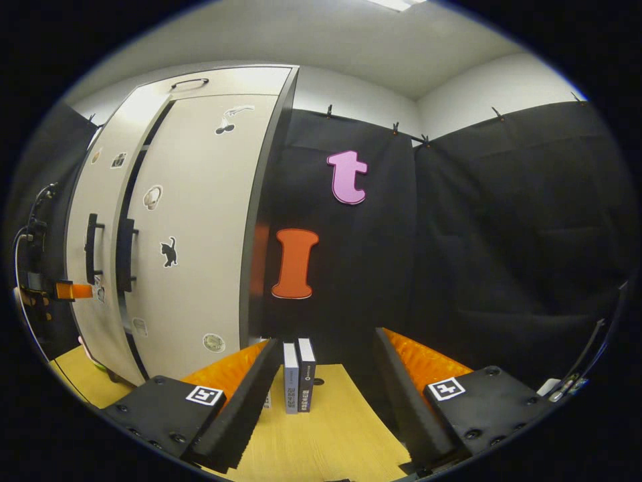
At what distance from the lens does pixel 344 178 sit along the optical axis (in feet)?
3.044

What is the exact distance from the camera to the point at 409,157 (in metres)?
0.990

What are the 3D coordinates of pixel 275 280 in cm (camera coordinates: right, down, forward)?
(-17.9, 17.5, 81.9)

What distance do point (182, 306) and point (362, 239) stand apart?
0.747 metres

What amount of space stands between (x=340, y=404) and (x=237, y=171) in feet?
2.678

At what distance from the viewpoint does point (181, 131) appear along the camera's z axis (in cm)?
31.8

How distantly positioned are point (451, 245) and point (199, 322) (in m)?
0.881

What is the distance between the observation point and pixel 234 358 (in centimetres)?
10.4

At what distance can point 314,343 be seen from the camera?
0.839m

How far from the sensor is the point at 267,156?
1.194 feet

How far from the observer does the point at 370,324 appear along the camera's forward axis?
867mm

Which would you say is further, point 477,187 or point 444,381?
point 477,187

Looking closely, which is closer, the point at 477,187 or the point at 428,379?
the point at 428,379

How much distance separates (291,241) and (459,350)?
2.748ft

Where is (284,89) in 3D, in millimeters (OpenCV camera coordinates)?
(-85, -407, 379)

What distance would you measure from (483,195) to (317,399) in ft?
3.416

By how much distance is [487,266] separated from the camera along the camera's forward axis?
23.19 inches

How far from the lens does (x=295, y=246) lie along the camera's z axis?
0.846 metres

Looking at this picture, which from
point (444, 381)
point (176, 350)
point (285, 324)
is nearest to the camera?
point (444, 381)

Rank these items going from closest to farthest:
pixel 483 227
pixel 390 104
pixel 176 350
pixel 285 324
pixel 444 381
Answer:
pixel 444 381, pixel 176 350, pixel 483 227, pixel 285 324, pixel 390 104

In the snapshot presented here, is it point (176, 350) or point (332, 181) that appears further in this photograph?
point (332, 181)

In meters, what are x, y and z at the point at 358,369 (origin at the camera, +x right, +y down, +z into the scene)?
(0.181, 0.703, 0.847)

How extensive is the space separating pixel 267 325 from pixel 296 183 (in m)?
0.696
